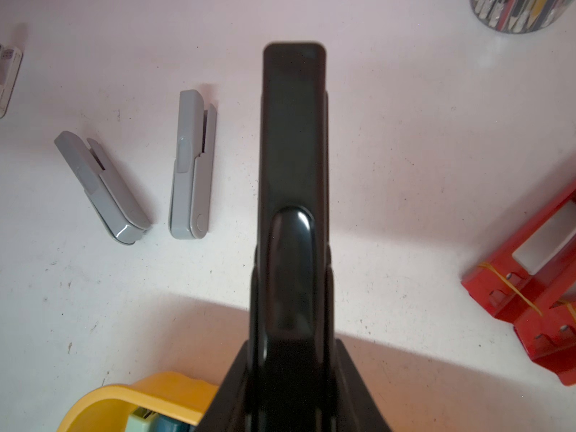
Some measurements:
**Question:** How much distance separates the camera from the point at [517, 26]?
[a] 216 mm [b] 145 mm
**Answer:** a

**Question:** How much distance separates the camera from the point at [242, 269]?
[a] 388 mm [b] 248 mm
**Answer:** b

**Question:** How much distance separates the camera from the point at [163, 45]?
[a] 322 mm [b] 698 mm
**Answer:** a

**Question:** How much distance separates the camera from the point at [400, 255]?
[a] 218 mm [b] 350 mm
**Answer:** a

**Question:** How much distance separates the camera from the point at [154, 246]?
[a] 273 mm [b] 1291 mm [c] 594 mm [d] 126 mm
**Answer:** a

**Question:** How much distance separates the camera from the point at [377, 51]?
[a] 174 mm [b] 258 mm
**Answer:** b

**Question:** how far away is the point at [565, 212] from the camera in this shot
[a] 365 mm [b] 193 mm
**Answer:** b

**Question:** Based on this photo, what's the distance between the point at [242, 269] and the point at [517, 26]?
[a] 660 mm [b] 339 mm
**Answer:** b

